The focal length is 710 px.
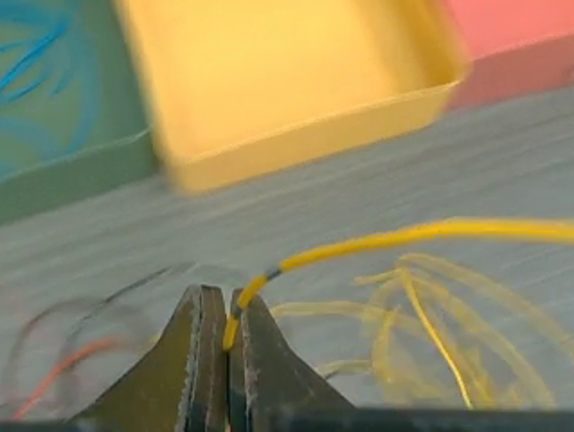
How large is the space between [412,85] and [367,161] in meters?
0.062

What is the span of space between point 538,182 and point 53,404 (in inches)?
12.77

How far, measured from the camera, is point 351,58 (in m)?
0.478

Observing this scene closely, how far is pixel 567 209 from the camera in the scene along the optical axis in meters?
0.452

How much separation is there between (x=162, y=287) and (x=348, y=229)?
0.118 m

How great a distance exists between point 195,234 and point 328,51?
15.6 centimetres

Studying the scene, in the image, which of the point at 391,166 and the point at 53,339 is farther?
the point at 391,166

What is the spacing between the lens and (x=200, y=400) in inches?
3.33

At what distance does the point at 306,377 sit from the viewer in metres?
0.093

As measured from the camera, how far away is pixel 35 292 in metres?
0.410

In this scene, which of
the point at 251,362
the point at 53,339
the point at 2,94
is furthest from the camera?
the point at 2,94

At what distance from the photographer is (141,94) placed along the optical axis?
17.96 inches

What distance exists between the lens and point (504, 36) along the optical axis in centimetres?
49.2

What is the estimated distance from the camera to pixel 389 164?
0.454m

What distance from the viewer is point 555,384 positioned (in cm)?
41.5

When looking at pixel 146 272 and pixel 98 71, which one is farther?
pixel 98 71

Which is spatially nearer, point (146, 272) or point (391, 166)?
point (146, 272)

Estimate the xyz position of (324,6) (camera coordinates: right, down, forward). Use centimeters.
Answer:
(2.5, -14.5, 49.1)

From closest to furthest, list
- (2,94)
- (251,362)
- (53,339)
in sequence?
(251,362) < (53,339) < (2,94)

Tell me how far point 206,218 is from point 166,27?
140 mm

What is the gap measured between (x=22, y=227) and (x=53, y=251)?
2.5 cm

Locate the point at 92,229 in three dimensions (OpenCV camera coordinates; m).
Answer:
(-0.119, 0.008, 0.426)

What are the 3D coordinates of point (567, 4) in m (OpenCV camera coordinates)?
(0.195, -0.148, 0.505)
